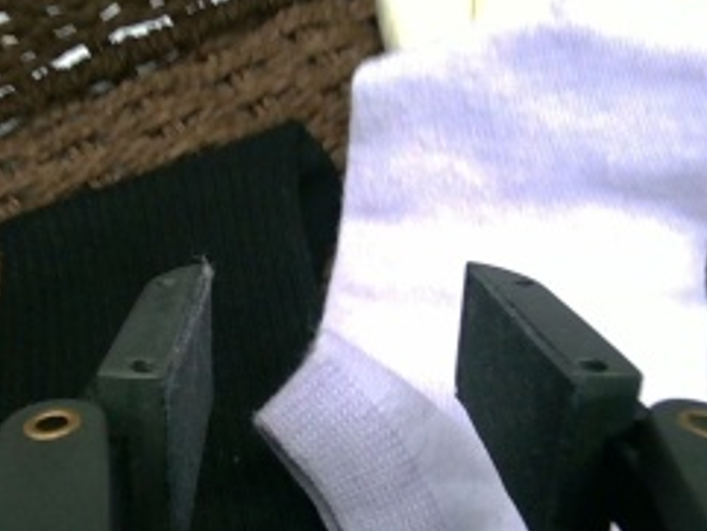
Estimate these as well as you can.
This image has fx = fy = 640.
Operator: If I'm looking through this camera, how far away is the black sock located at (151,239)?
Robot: 0.148m
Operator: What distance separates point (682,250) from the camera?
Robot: 0.149m
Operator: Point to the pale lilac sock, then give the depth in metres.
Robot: (541,206), 0.152m
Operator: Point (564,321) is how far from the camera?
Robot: 0.086m
